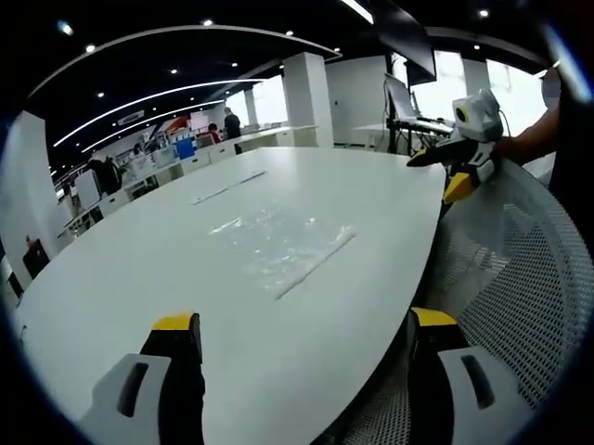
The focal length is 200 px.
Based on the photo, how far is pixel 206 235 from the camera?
376mm

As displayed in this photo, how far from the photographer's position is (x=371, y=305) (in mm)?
195

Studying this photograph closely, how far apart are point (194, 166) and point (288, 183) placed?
6.799 feet

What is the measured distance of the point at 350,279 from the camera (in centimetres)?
23.4

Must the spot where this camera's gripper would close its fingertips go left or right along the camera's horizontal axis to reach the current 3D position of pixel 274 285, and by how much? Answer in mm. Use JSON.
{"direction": "left", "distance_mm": 33}

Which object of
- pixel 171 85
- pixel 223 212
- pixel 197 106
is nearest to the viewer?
pixel 223 212

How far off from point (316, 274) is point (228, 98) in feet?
25.23

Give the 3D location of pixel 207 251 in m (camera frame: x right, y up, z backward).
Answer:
(-0.172, -0.051, -0.324)

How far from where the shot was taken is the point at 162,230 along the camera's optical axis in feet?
1.40

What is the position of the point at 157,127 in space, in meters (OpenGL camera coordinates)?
(-4.810, 3.195, -4.598)

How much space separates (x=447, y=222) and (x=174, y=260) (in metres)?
0.51

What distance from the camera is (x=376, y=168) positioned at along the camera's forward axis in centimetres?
61.3

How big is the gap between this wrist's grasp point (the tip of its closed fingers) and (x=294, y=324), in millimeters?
86

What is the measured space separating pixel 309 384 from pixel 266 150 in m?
1.28

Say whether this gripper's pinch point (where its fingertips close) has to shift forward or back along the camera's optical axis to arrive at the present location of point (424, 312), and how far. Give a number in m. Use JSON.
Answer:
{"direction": "back", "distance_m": 0.036}

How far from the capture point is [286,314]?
0.20m

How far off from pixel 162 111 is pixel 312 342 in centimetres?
720.3

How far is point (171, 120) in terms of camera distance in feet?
15.78

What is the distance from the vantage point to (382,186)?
0.47 metres

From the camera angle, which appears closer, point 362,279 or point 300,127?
point 362,279

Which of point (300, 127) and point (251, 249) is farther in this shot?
point (300, 127)

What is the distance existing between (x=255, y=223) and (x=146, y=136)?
6.56 meters

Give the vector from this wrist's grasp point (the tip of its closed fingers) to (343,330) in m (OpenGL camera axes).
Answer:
(0.045, -0.058, -0.050)

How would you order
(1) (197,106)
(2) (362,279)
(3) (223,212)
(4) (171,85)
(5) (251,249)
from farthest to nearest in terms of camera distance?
(1) (197,106)
(4) (171,85)
(3) (223,212)
(5) (251,249)
(2) (362,279)

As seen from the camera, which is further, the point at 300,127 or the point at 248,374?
the point at 300,127

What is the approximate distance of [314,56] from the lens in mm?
3440

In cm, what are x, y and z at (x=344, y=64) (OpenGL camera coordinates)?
(114.9, 431.0, -392.2)
